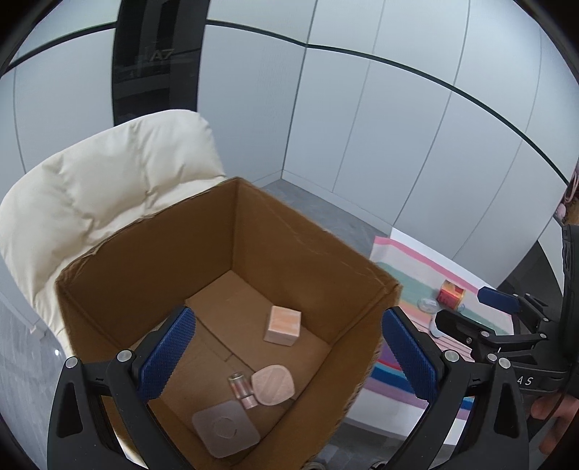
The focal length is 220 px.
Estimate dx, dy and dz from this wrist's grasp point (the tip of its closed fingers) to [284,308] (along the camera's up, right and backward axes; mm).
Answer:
(-75, -4, -240)

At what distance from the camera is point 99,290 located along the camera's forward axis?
0.192m

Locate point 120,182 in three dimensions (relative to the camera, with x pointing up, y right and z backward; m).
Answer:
(0.117, -0.310, -0.313)

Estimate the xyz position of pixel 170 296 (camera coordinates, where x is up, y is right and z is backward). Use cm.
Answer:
(-8.6, -19.5, -32.7)

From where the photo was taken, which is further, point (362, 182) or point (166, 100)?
point (166, 100)

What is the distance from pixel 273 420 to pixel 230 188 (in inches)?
14.20

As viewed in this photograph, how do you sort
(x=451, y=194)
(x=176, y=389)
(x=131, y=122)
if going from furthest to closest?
(x=451, y=194)
(x=131, y=122)
(x=176, y=389)

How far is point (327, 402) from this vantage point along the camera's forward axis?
173 mm

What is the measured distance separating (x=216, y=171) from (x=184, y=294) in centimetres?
26.7

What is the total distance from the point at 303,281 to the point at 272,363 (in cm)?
15.1

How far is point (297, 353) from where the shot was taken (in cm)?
36.0

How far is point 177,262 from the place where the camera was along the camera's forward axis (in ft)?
0.995

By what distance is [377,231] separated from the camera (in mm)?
1385

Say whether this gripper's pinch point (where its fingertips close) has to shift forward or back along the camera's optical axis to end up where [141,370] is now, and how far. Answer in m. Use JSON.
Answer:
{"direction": "back", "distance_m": 0.074}

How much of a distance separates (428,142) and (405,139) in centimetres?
13.1

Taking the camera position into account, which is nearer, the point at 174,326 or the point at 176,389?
the point at 174,326

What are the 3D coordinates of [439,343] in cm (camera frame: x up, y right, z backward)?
(-20.9, 32.5, -35.6)

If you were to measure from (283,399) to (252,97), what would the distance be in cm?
123.3

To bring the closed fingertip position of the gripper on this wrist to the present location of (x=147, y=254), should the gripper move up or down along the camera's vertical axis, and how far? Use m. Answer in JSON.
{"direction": "up", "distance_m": 0.023}

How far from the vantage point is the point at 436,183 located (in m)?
1.003

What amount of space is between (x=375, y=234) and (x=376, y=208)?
0.171 m

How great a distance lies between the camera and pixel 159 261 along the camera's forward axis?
26.7cm

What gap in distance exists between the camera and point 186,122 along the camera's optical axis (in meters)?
0.382

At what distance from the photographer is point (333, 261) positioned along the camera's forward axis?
28.6 cm

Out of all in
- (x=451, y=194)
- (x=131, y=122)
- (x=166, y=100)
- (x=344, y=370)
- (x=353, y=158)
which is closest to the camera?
(x=344, y=370)

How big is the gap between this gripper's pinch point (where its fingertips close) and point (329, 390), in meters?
0.149

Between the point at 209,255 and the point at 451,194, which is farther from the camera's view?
the point at 451,194
